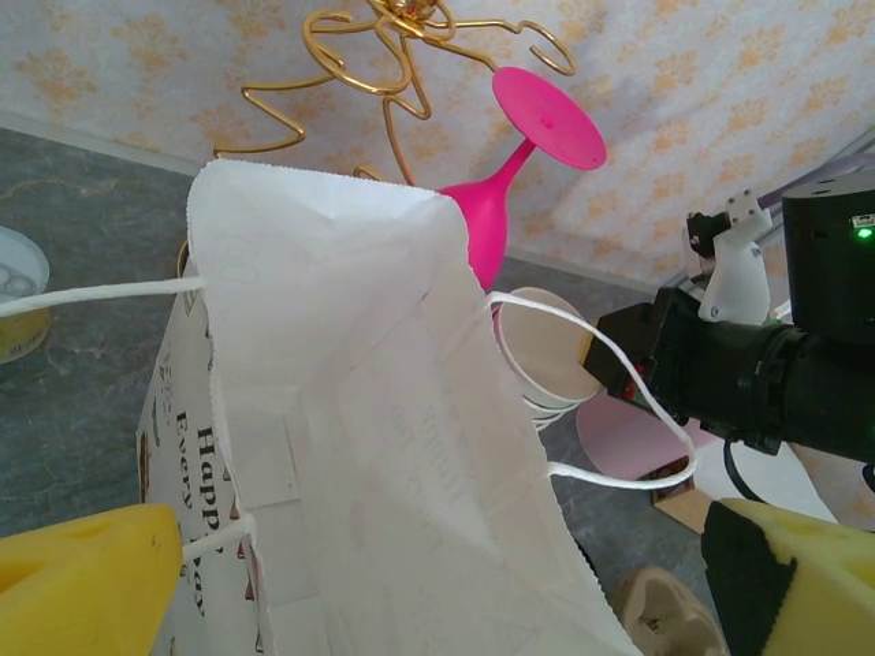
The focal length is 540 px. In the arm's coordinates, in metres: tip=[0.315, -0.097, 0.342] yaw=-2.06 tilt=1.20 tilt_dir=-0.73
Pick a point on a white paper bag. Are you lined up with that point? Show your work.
White paper bag: pixel (369, 412)
Spot straight below the gripper: (256, 631)
Gap right in the picture ≈ 0.062 m
Gap up in the picture ≈ 0.136 m
Picture right, in the arm's axes = (cos(yaw), sin(yaw)) = (cos(-2.06), sin(-2.06)) = (-0.470, -0.883)
Picture up, in the arm's axes = (-sin(yaw), cos(yaw)) = (0.883, -0.470)
Move = gap right * picture right + gap up * picture up = 0.062 * (-0.470, -0.883) + 0.136 * (0.883, -0.470) = (0.091, -0.119) m
Target = tip + move = (0.315, -0.097) + (0.091, -0.119) = (0.406, -0.216) m
Distance to move = sqrt(0.091^2 + (-0.119)^2) = 0.150 m
Lined up (within 0.02 m)? 0.150 >= 0.02, so no
